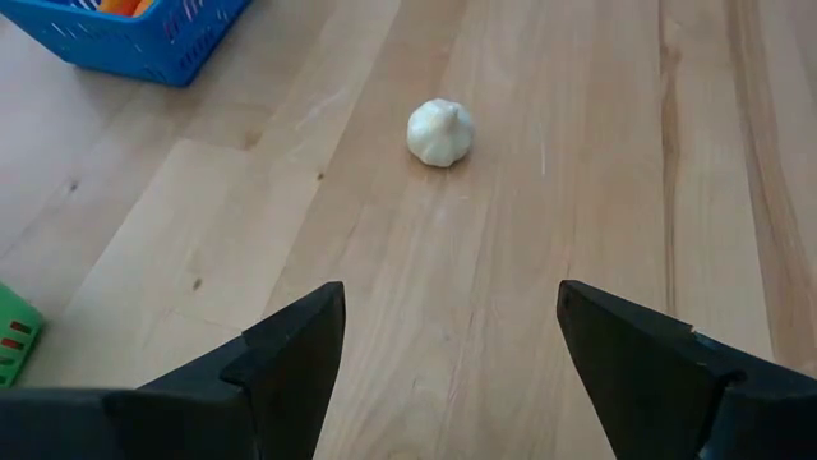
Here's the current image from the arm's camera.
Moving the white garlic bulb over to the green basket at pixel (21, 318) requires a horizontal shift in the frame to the left.
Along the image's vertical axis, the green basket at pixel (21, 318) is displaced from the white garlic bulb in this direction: down.
